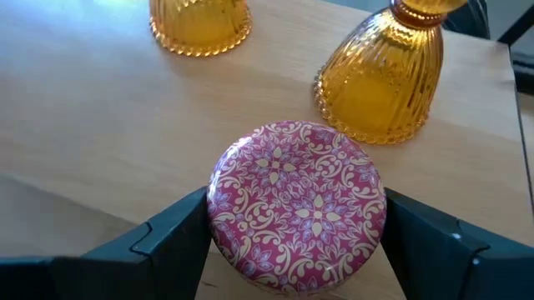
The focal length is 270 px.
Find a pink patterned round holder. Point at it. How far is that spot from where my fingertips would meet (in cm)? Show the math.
Where the fingertips would meet: at (298, 196), depth ≈ 10.9 cm
Pink patterned round holder: at (297, 197), depth ≈ 8.8 cm
Ahead = object depth - fingertip depth = 8.8 - 10.9 = -2.1 cm
Right of the fingertips ≈ -0.3 cm
Down from the fingertips ≈ -0.3 cm
Total distance = √(ahead² + right² + down²) = √((-2.1)² + (-0.3)² + (-0.3)²) = 2.1 cm
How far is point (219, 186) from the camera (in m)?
0.09
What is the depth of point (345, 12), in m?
0.20
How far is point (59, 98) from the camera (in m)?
0.15
